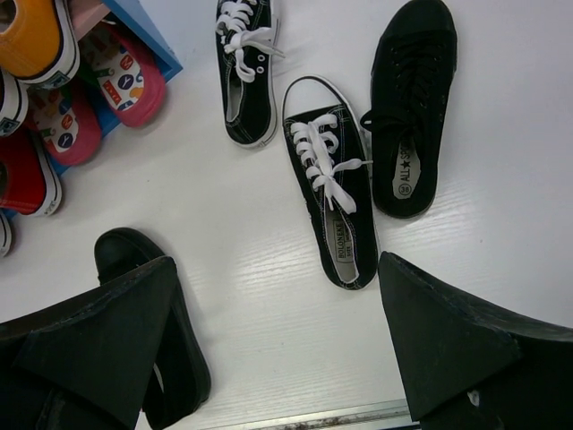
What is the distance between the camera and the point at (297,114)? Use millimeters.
404

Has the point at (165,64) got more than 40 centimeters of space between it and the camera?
yes

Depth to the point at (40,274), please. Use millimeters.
528

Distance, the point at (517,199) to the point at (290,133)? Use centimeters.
25

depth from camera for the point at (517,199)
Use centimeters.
36

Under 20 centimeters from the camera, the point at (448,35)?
no

